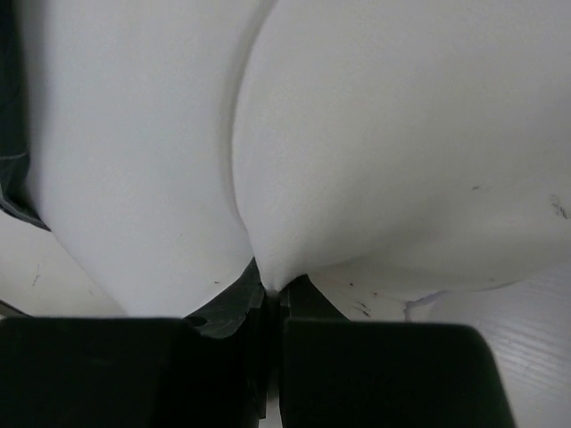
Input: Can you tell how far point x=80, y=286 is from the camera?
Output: 450 mm
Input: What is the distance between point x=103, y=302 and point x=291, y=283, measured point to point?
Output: 420 mm
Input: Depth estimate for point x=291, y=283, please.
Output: 102 mm
